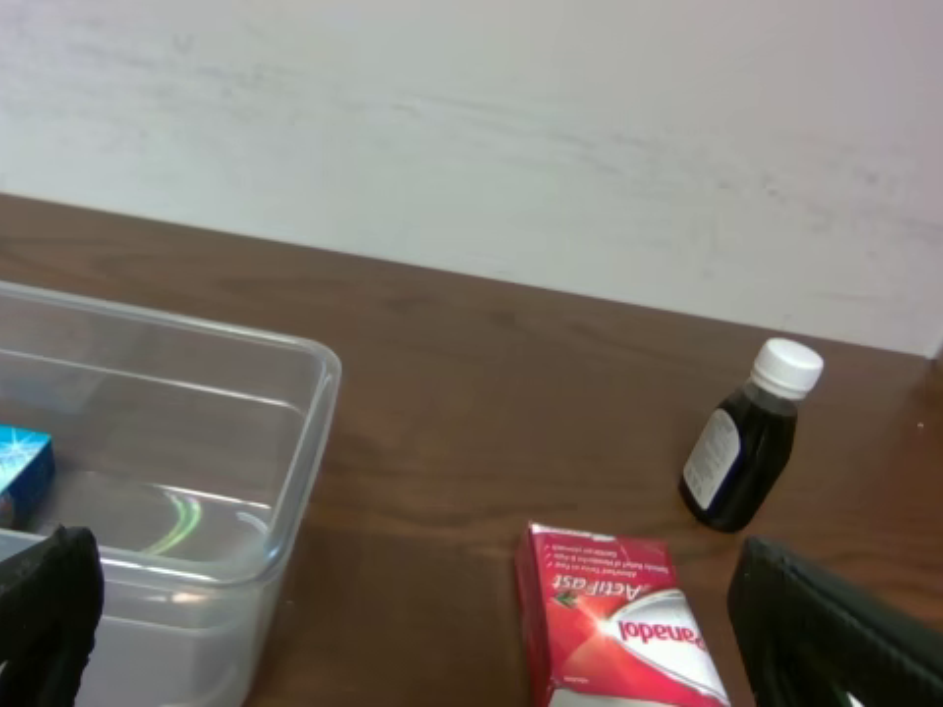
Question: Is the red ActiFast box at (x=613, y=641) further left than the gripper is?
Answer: no

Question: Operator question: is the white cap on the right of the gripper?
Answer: yes

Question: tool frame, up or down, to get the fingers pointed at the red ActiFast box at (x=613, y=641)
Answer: down

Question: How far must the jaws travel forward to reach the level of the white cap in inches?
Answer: 8.8

